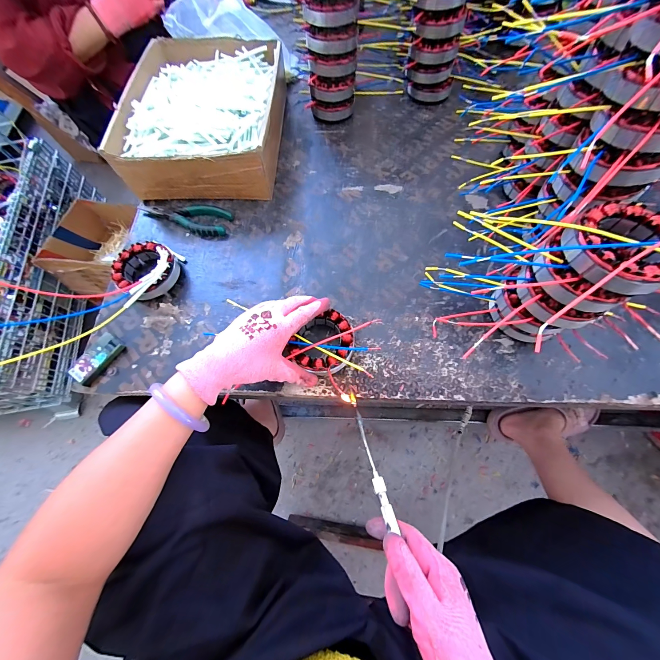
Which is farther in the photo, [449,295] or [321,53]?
[321,53]

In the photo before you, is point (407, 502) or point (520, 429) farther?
point (407, 502)

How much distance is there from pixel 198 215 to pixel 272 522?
0.477 metres

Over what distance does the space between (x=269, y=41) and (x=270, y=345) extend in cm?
59.1

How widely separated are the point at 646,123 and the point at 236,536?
23.25 inches

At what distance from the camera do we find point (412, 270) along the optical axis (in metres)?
0.425

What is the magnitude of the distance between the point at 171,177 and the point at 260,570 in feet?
1.800

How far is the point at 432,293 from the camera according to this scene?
40.9cm

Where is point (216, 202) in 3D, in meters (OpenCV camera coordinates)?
(-0.195, -0.218, 0.490)

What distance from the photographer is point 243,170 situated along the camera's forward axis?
0.442 metres

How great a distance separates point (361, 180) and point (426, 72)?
0.820 feet

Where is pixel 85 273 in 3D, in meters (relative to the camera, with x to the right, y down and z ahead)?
(-0.711, -0.165, 0.833)

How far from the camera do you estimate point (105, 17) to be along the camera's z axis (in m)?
0.586

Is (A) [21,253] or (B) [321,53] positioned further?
(A) [21,253]

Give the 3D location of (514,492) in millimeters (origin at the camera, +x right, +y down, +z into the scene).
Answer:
(505, 443, 779)

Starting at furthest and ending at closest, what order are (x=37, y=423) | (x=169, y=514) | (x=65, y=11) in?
1. (x=37, y=423)
2. (x=65, y=11)
3. (x=169, y=514)

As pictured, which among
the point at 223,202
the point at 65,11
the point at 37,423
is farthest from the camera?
the point at 37,423

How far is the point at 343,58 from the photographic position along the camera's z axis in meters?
0.486

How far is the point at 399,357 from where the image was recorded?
1.227ft

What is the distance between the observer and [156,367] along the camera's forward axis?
1.252 ft

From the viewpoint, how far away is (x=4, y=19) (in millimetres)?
529

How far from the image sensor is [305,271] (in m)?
0.434

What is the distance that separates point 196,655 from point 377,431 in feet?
2.075
